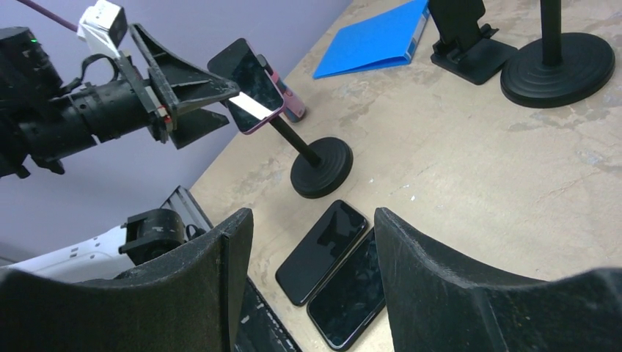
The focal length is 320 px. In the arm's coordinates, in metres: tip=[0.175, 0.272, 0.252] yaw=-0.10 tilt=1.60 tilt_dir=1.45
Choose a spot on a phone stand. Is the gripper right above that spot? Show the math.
Phone stand: pixel (560, 69)
Spot straight below the gripper: (450, 333)
Gap right in the image ≈ 0.204 m
Gap up in the image ≈ 0.255 m
Image right, in the arm's axes = (cos(yaw), sin(yaw)) = (cos(-0.10), sin(-0.10)) = (0.995, -0.100)
Image up, in the arm's axes = (-sin(yaw), cos(yaw)) = (0.100, 0.995)
Move = gap right × image right + gap up × image up = 0.204 × (0.995, -0.100) + 0.255 × (0.100, 0.995) = (0.228, 0.233) m
New position = tip + move = (0.175, 0.272) + (0.228, 0.233) = (0.403, 0.505) m
Length of the move = √(0.228² + 0.233²) = 0.326 m
Lined up (within 0.02 m)? 0.326 ≥ 0.02, so no
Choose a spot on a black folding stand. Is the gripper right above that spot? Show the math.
Black folding stand: pixel (323, 163)
Spot straight below the gripper: (450, 333)
Gap right in the image ≈ -0.122 m
Gap up in the image ≈ 0.264 m
Image right, in the arm's axes = (cos(yaw), sin(yaw)) = (cos(-0.10), sin(-0.10)) = (0.995, -0.100)
Image up, in the arm's axes = (-sin(yaw), cos(yaw)) = (0.100, 0.995)
Move = gap right × image right + gap up × image up = -0.122 × (0.995, -0.100) + 0.264 × (0.100, 0.995) = (-0.095, 0.275) m
New position = tip + move = (0.175, 0.272) + (-0.095, 0.275) = (0.080, 0.547) m
Length of the move = √((-0.095)² + 0.275²) = 0.291 m
Lined up (within 0.02 m)? 0.291 ≥ 0.02, so no
